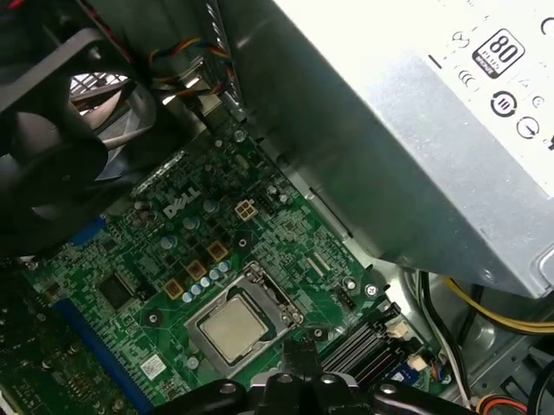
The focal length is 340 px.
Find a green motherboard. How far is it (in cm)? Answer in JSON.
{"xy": [212, 265], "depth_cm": 22.1}
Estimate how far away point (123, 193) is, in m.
0.178
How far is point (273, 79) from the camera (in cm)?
13.4
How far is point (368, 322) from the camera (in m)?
0.216
